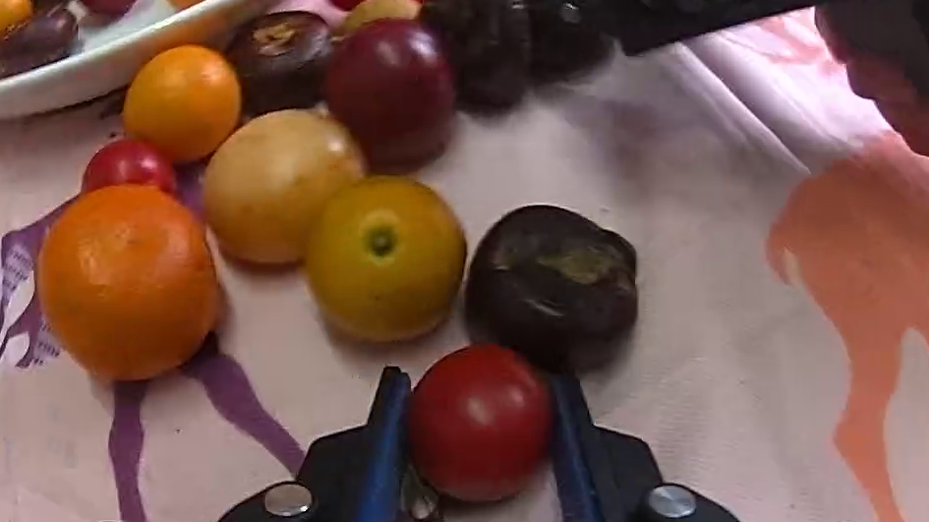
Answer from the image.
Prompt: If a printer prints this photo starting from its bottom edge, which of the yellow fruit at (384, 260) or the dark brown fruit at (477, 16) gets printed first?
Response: the yellow fruit

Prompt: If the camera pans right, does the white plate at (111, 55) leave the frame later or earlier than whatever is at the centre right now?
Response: earlier

